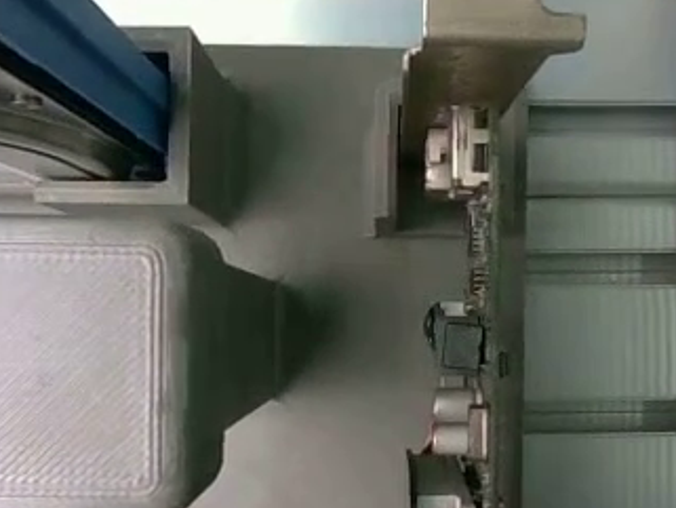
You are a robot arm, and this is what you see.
Measured from the camera, point (367, 121) is 22 centimetres away.
Measured in 3D, the distance from point (268, 224) to point (281, 72) is 4 centimetres.
Between point (458, 226) and point (451, 106), the one closer to the camera is point (451, 106).
The image puts point (523, 494) at a depth of 21 centimetres.
Along the camera's viewing axis, point (281, 72) is 22 centimetres out.
The camera is separated from point (268, 224) by 22 centimetres.
The depth of point (626, 433) is 21 centimetres.
The Euclidean distance from point (367, 121) to point (626, 433) measures 11 centimetres.
